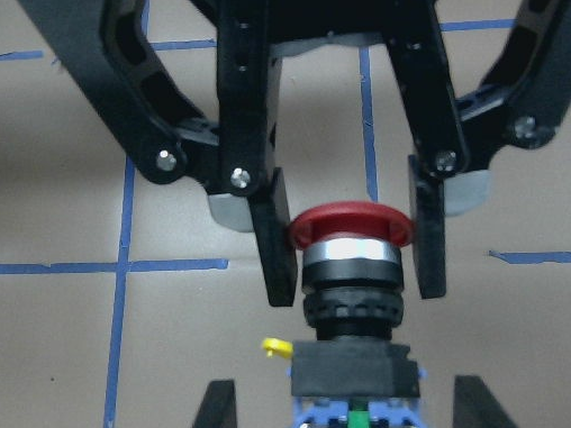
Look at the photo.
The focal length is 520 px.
Prompt: For the spot at column 349, row 143 and the spot at column 123, row 99, how much farther from the camera is the first? I need it in cm. Leave out the unit.
Response: 38.3

Prompt: Give me the range from the camera to the spot at column 188, row 169. I need it in cm. Leave out the unit.
Response: 14.2

Prompt: how far away is the spot at column 168, row 399 from the spot at column 123, row 99
I need it in cm. Leave out the unit.
Response: 38.8

Prompt: Taking depth into account, what's the distance between the spot at column 331, row 194 and the spot at column 188, row 169? I need it in cm. Leave out the unit.
Response: 36.6

Prompt: Can you measure the spot at column 477, row 231 to the spot at column 186, row 267? I need it in cm. Leave out the unit.
Response: 27.2

Prompt: the camera and the spot at column 331, row 194 more than 40 centimeters apart?
Response: yep

